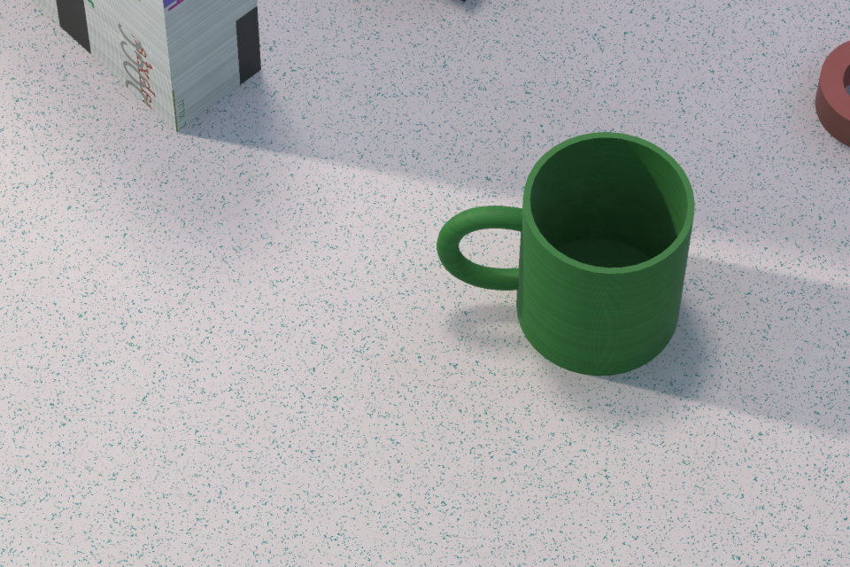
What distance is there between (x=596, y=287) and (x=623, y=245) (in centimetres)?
9.7

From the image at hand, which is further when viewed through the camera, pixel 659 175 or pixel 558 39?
pixel 558 39

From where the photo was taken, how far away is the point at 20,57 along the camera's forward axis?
55.95 inches

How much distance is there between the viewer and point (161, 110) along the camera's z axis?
1.395m

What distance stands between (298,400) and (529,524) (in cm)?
11.8

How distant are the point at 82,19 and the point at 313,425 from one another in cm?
23.6

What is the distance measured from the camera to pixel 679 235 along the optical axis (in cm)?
126.9

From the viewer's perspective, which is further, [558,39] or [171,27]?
[558,39]

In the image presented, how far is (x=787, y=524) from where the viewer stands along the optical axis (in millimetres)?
1288

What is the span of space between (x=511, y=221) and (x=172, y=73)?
183 millimetres

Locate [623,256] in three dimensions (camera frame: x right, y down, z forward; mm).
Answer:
(91, -12, 1358)

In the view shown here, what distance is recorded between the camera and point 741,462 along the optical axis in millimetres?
1305

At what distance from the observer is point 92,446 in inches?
51.41

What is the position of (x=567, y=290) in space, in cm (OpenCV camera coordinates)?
(6.1, 0.3, 127.7)

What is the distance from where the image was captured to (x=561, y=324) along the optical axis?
1.301 metres

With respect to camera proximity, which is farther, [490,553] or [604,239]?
[604,239]

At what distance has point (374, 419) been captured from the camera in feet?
4.313

